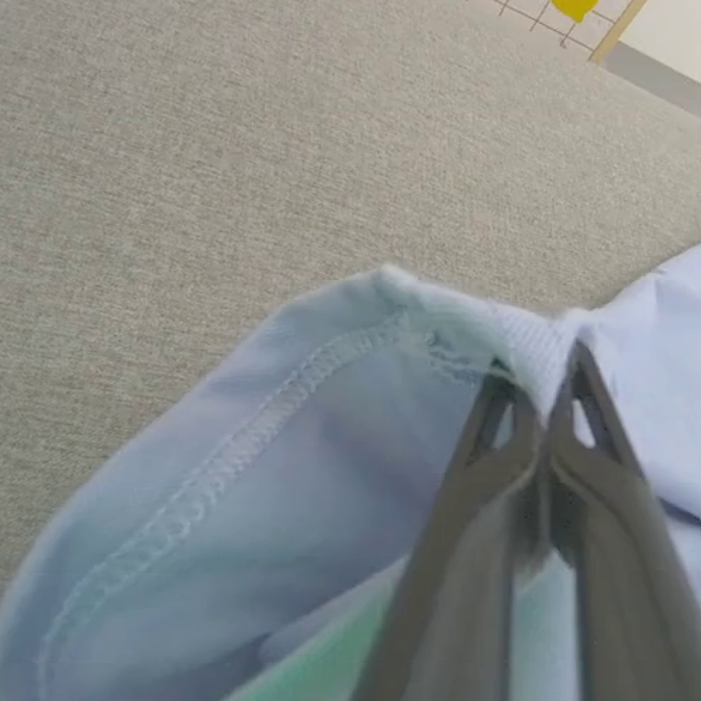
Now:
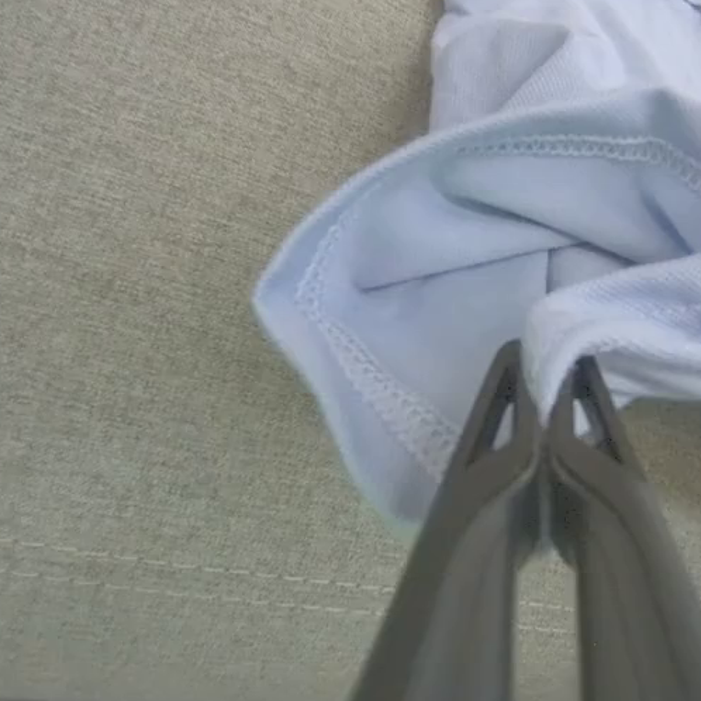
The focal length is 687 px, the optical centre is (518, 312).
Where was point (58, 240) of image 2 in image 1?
out of view
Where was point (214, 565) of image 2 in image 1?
out of view
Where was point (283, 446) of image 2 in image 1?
out of view
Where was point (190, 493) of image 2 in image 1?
out of view
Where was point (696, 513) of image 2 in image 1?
out of view
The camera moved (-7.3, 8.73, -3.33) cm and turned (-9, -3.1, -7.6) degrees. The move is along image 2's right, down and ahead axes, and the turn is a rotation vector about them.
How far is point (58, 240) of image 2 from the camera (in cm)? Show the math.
In image 1: out of view, so can't triangulate
Depth by eye ≈ 16.1 cm
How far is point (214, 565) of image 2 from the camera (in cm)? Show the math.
In image 1: out of view, so can't triangulate
Depth by eye ≈ 17.3 cm
